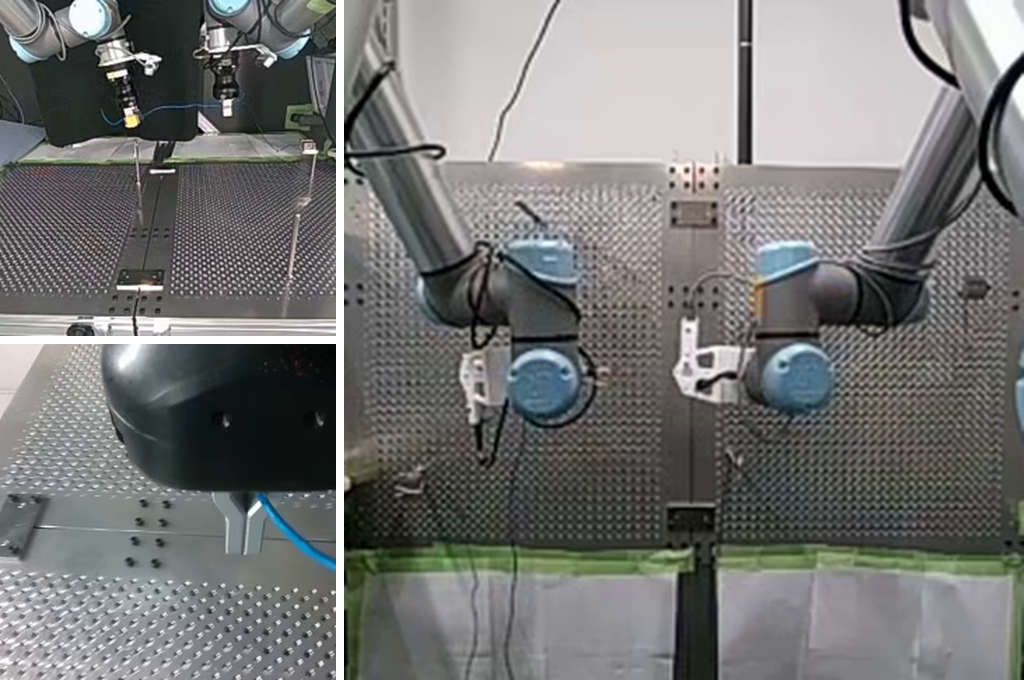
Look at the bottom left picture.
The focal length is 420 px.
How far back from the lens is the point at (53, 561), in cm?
I'd estimate 51.6 centimeters.
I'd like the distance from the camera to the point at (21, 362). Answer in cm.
I'd estimate 186.9 centimeters.
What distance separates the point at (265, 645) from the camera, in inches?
16.4 inches, roughly.
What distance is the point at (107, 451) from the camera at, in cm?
Somewhere near 62.9 centimeters.
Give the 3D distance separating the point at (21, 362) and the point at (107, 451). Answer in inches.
roughly 56.9 inches
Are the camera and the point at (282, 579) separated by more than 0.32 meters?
Yes.
